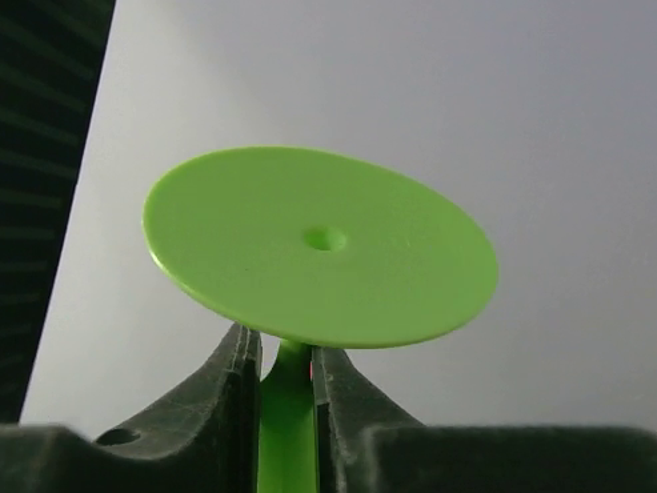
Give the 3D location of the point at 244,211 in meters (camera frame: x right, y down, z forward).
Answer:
(-0.018, -0.008, 0.113)

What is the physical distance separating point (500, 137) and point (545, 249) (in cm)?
12.9

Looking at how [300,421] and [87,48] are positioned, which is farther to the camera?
[87,48]

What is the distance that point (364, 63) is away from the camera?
58.4cm

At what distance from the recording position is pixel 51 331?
2.107 feet

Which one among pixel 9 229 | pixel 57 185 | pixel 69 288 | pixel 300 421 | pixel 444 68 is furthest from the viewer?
pixel 57 185

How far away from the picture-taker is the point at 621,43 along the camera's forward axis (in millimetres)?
550

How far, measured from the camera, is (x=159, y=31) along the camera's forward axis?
615mm

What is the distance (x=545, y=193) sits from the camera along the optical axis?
1.849 ft

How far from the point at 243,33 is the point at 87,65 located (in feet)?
6.041

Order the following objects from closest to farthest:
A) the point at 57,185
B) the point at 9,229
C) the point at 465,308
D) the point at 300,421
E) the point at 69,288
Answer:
the point at 465,308, the point at 300,421, the point at 69,288, the point at 9,229, the point at 57,185

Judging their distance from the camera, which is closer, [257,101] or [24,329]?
[257,101]

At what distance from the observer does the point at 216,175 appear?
4.86 inches

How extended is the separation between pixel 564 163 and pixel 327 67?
0.902 ft

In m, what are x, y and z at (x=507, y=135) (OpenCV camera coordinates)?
(0.190, -0.118, 0.568)

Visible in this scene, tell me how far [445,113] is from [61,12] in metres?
1.916

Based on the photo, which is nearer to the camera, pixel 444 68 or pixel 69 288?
pixel 444 68

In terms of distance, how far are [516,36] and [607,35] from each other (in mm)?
89

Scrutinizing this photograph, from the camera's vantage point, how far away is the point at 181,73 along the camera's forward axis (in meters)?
0.612

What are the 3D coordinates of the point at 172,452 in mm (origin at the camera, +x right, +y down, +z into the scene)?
(-18, 24, 58)

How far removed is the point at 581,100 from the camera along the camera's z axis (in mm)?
557

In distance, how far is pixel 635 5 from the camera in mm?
548

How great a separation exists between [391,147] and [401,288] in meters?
0.501
